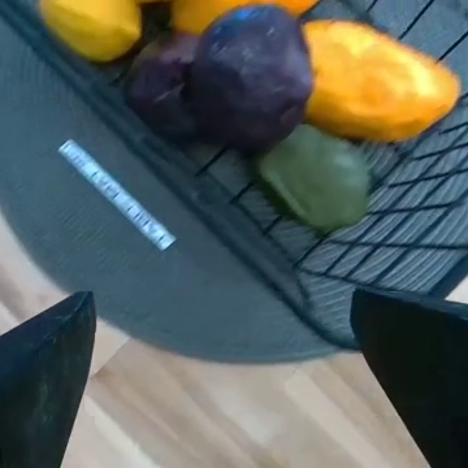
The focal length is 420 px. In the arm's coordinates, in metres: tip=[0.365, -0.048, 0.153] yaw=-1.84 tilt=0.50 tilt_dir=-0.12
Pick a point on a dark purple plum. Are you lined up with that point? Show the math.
Dark purple plum: at (251, 77)
Where the gripper would land: (224, 299)
Error right in the image ≈ 0.013 m
Error up in the image ≈ 0.098 m
Image right, in the arm's axes = (cos(yaw), sin(yaw)) = (cos(-1.84), sin(-1.84)) = (-0.266, -0.964)
Image up, in the arm's axes = (-sin(yaw), cos(yaw)) = (0.964, -0.266)
Move = error right * image right + error up * image up = 0.013 * (-0.266, -0.964) + 0.098 * (0.964, -0.266) = (0.091, -0.039) m
New position = tip + move = (0.365, -0.048) + (0.091, -0.039) = (0.456, -0.087) m
Length of the move = sqrt(0.091^2 + (-0.039)^2) = 0.099 m
Lined up (within 0.02 m)? 0.099 >= 0.02, so no
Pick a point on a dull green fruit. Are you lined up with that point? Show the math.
Dull green fruit: at (315, 168)
Where the gripper would land: (224, 299)
Error right in the image ≈ 0.051 m
Error up in the image ≈ 0.072 m
Image right, in the arm's axes = (cos(yaw), sin(yaw)) = (cos(-1.84), sin(-1.84)) = (-0.266, -0.964)
Image up, in the arm's axes = (-sin(yaw), cos(yaw)) = (0.964, -0.266)
Move = error right * image right + error up * image up = 0.051 * (-0.266, -0.964) + 0.072 * (0.964, -0.266) = (0.056, -0.068) m
New position = tip + move = (0.365, -0.048) + (0.056, -0.068) = (0.421, -0.116) m
Length of the move = sqrt(0.056^2 + (-0.068)^2) = 0.088 m
Lined up (within 0.02 m)? 0.088 >= 0.02, so no
